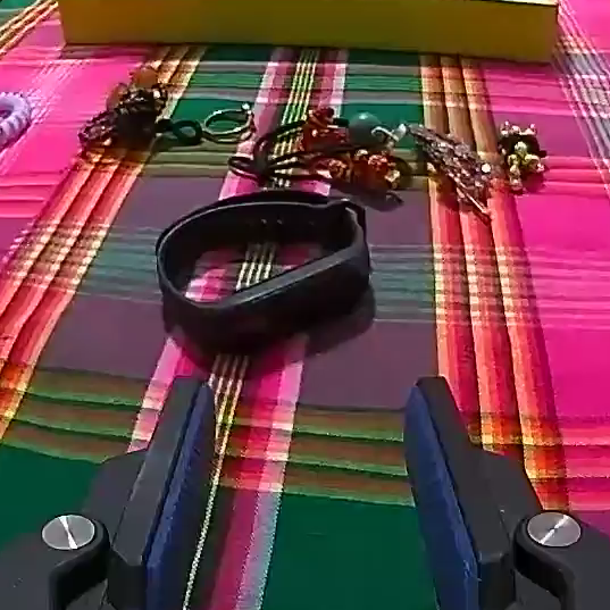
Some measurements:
Ignore everything else; how wide is the black wristband at (324, 287)? I need it in cm.
Answer: 6.5cm.
